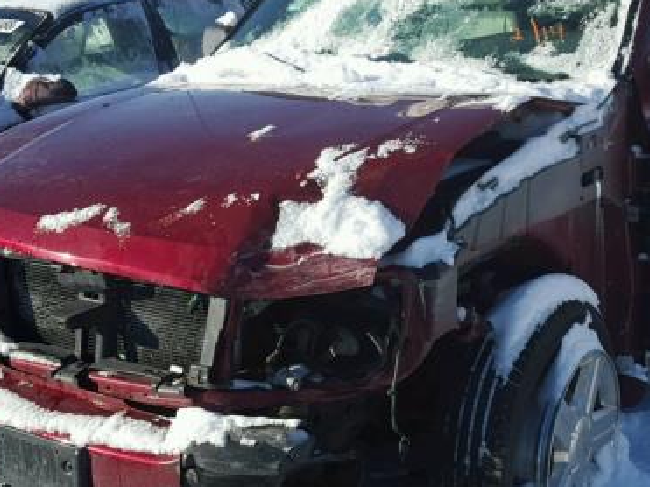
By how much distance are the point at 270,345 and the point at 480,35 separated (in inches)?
59.7

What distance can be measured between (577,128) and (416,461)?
1.05 meters

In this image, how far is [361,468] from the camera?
2.59 meters

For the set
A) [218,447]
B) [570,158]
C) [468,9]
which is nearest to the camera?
[218,447]

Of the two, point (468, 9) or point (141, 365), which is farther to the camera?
point (468, 9)

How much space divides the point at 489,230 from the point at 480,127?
27 centimetres

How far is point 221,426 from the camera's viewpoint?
2.37 metres

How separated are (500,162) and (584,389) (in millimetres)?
741

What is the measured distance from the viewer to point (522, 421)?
2.73m

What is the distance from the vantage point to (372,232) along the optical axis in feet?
7.82

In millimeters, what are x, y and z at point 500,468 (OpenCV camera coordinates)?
(444, 571, 2673)

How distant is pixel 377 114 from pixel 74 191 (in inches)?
32.9

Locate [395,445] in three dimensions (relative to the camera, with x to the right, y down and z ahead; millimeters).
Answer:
(187, 539, 2824)

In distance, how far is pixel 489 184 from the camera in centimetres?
270

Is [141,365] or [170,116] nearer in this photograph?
[141,365]

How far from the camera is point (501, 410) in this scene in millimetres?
2674

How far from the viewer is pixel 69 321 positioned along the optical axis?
2.64 m

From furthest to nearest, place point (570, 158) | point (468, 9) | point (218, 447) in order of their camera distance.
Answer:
point (468, 9) → point (570, 158) → point (218, 447)

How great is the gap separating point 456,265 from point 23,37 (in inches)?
147

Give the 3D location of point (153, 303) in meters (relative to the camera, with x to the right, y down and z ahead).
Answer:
(-0.41, 0.15, 2.59)

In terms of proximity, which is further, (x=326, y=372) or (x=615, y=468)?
(x=615, y=468)

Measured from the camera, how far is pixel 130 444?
2.47 meters

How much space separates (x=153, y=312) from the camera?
2600 mm
